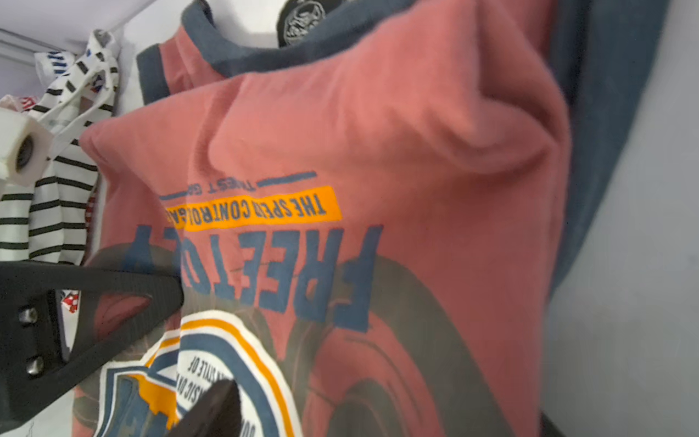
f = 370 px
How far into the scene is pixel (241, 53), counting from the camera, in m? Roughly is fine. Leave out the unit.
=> 0.18
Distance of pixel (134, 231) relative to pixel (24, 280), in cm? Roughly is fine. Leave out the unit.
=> 5
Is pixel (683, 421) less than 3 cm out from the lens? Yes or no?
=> No.
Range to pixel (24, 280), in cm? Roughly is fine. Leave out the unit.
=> 17
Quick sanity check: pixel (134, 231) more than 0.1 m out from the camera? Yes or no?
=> Yes.
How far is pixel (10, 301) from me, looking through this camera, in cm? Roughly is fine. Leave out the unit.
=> 17
